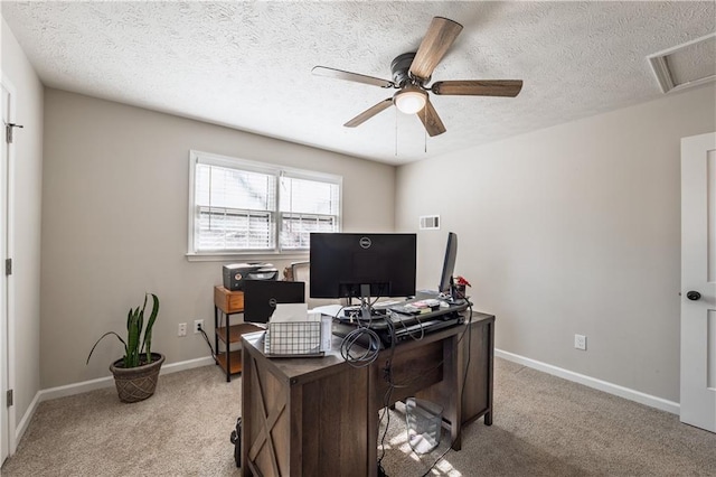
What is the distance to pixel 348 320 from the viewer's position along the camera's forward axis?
5.44 ft

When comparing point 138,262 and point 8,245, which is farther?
point 138,262

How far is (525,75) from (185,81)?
246 cm

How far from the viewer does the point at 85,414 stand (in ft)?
7.24

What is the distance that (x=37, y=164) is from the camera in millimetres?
2250

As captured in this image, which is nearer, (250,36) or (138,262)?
(250,36)

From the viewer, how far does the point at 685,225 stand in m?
2.23

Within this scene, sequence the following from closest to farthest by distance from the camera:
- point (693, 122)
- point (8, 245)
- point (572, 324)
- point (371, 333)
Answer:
point (371, 333), point (8, 245), point (693, 122), point (572, 324)

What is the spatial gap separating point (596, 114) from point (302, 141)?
2.95 meters

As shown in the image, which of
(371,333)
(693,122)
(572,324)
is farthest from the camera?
(572,324)

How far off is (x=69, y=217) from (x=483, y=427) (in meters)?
3.53

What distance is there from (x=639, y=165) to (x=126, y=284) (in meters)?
4.48

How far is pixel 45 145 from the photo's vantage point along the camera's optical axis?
239 centimetres

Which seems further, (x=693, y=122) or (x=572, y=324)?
(x=572, y=324)

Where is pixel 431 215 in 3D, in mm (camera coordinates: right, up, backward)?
(1003, 314, -4207)

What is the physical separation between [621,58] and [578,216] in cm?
137

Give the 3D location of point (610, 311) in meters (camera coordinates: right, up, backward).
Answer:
(2.20, -0.64, -2.68)

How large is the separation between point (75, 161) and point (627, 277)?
4.67m

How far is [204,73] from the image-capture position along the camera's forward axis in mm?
2172

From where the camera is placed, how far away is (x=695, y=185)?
2.18 meters

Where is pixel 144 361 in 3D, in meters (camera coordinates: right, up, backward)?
(-1.77, -1.01, -2.54)

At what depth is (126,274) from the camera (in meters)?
2.71

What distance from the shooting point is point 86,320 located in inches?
99.8
